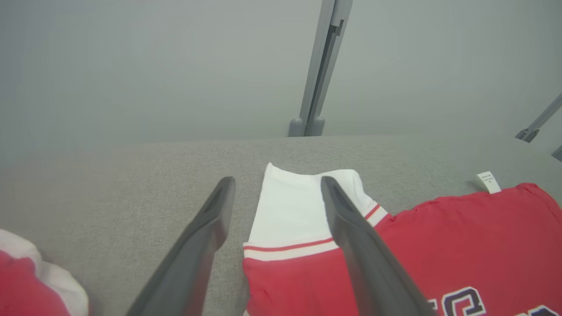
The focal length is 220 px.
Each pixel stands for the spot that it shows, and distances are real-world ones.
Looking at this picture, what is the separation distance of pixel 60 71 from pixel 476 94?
1228 millimetres

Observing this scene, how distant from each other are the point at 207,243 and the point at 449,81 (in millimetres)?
886

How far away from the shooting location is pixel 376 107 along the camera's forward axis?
2.330ft

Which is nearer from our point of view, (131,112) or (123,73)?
(123,73)

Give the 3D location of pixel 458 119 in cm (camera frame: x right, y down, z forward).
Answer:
(67.6, -13.7, 80.2)

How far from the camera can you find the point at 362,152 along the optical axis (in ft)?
1.203

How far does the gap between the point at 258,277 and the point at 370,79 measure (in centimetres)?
63.3

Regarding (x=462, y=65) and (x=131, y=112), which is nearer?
(x=131, y=112)

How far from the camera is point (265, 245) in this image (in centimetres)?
20.5

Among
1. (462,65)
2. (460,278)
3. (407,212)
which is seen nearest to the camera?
(460,278)

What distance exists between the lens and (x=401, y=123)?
2.545ft

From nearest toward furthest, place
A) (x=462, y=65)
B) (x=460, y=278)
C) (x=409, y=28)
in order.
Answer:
(x=460, y=278) < (x=409, y=28) < (x=462, y=65)

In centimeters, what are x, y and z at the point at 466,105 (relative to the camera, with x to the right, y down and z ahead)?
(67.8, -18.2, 76.3)

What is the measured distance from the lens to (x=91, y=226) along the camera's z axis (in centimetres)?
20.3

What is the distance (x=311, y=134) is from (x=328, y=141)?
0.337 meters

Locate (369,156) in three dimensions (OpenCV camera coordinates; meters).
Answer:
(0.149, 0.002, 0.359)

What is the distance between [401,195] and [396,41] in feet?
1.594

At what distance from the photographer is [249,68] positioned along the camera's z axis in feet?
1.811

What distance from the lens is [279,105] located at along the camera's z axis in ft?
2.092

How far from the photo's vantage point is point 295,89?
2.017 feet

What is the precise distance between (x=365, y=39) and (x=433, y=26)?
0.633 ft

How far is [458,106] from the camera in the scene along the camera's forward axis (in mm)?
762

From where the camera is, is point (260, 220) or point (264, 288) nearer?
point (264, 288)
